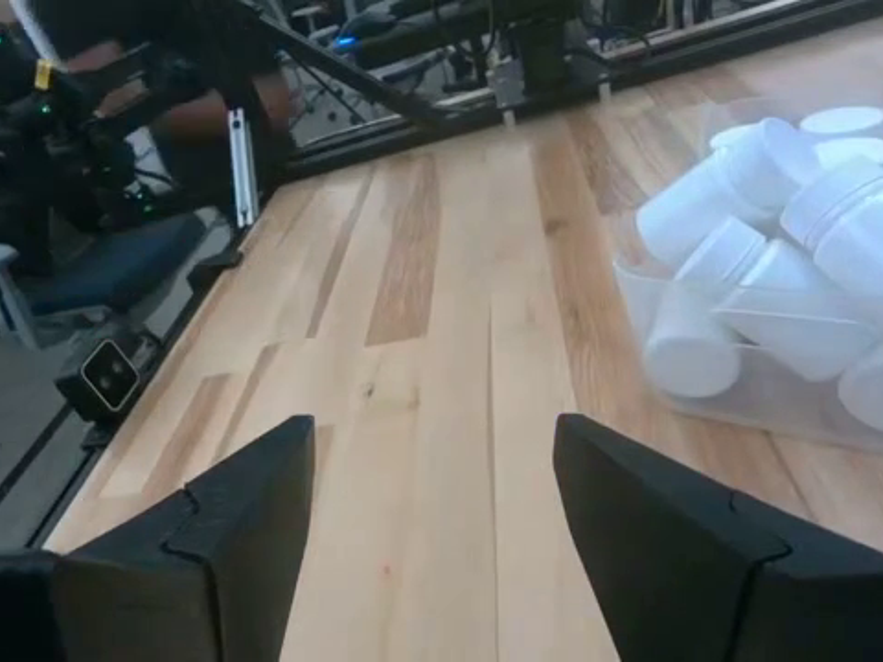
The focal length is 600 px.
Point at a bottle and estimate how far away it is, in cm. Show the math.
Location: (775, 300)
Edges: (709, 236), (843, 370)
Span in pixels = √((843 − 709)² + (370 − 236)²) = 190 px
Real span ≈ 7.4 cm
Depth = focal length × real span ÷ span in pixels = 600 × 7.4 ÷ 190 = 23.4 cm
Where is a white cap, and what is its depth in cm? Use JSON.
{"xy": [815, 201], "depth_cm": 23.2}
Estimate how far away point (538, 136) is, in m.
0.638
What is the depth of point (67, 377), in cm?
41.3
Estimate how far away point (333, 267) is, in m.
0.537
